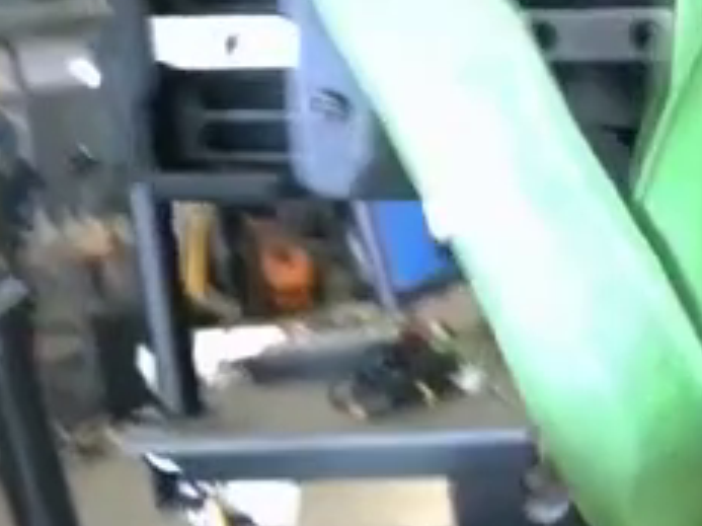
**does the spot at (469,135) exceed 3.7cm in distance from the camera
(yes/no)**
yes

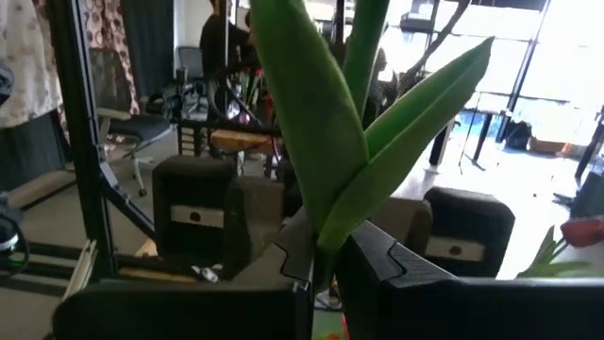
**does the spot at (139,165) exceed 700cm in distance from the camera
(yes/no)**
no

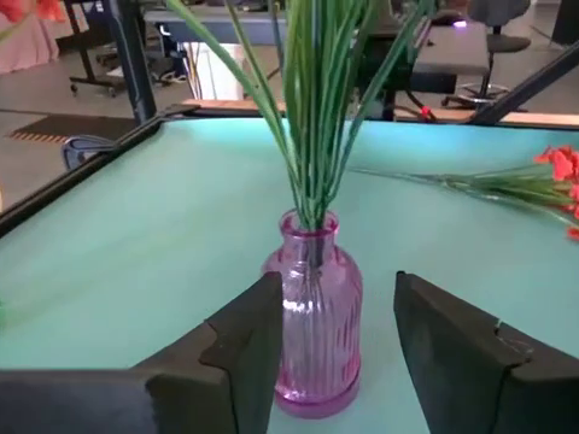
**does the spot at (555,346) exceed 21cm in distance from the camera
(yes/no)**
yes

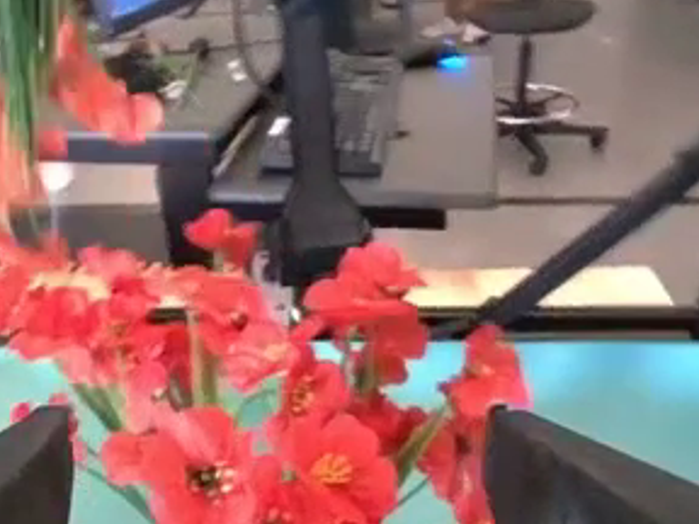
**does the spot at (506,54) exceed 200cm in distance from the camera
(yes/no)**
yes

